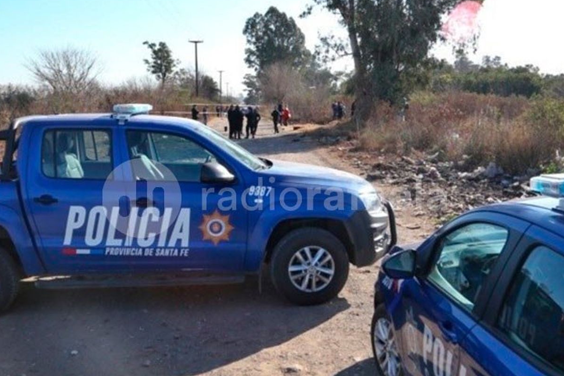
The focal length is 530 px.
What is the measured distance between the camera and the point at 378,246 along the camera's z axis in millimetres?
5387

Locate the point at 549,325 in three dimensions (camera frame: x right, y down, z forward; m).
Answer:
(1.04, 0.53, 2.09)

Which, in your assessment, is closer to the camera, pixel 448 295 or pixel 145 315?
pixel 448 295

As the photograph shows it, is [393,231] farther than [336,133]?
No

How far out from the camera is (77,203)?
492 centimetres

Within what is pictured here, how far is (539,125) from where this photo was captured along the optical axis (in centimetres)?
1253

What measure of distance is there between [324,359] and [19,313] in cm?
306

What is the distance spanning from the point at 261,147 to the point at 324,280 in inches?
714

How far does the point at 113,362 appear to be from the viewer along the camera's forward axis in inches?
168

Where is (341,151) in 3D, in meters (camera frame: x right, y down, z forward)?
(2.26, -1.39, 20.39)

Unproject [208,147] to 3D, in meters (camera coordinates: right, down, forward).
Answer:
(-0.73, -0.40, 5.24)

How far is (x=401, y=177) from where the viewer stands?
13.2 meters

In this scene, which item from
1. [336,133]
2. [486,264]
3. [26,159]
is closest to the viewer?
[486,264]

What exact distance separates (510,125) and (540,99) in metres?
1.95

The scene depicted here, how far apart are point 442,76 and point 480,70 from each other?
132 ft

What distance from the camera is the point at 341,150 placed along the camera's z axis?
20.5 meters

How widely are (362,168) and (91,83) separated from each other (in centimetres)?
1930

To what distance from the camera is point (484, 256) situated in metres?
2.72

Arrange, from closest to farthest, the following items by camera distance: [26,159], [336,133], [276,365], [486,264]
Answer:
1. [486,264]
2. [276,365]
3. [26,159]
4. [336,133]

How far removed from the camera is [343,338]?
4.64m

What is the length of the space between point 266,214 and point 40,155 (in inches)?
87.0

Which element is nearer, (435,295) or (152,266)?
(435,295)

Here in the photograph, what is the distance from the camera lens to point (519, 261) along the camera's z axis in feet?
7.59
